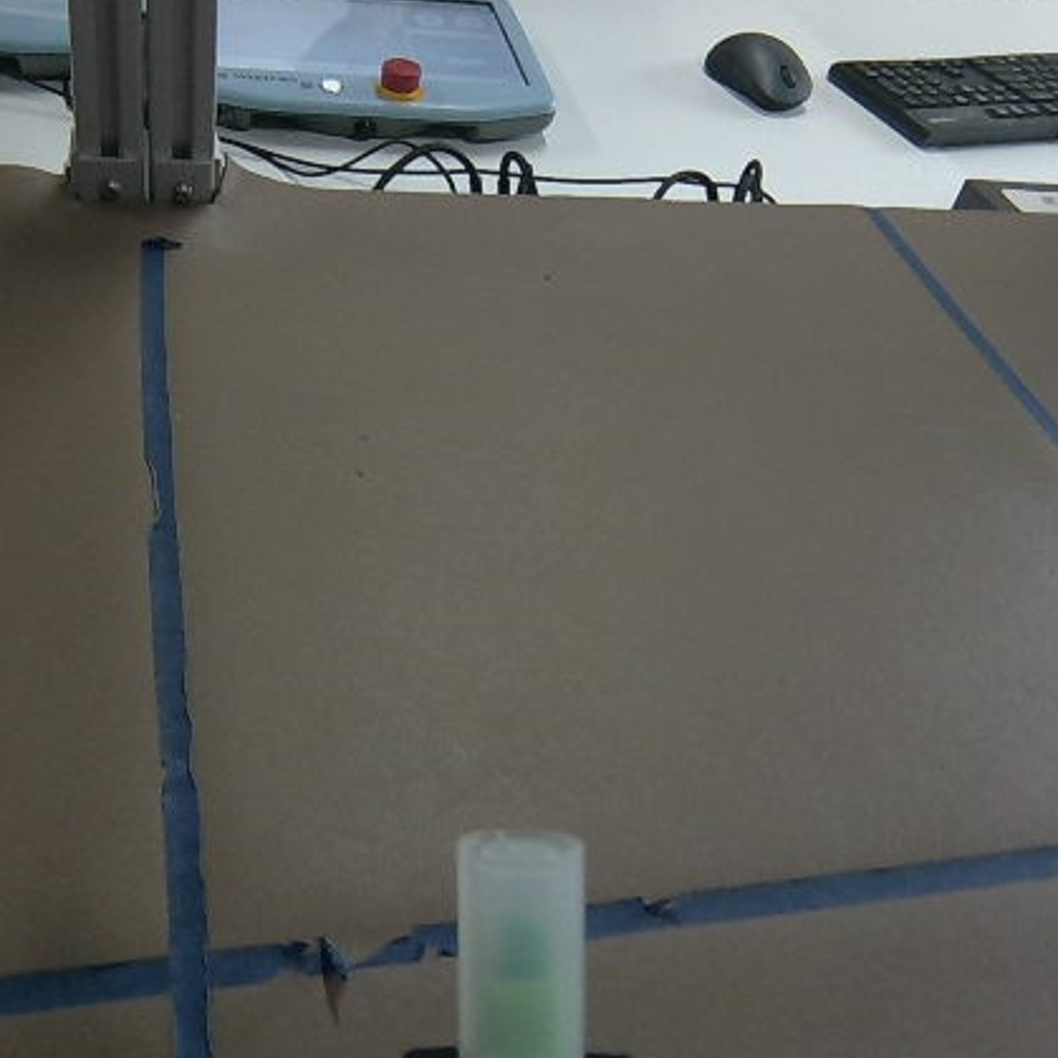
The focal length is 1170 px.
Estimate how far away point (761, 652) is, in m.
0.41
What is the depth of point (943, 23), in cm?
126.1
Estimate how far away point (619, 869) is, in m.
0.34
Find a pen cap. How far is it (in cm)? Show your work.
Pixel: (521, 879)
Endpoints: (458, 963), (582, 963)
Size in the image = 582 − 458 = 124 px
Physical size ≈ 1.6 cm
Distance = focal length × physical size / size in the image = 1170 × 1.6 / 124 = 15.1 cm
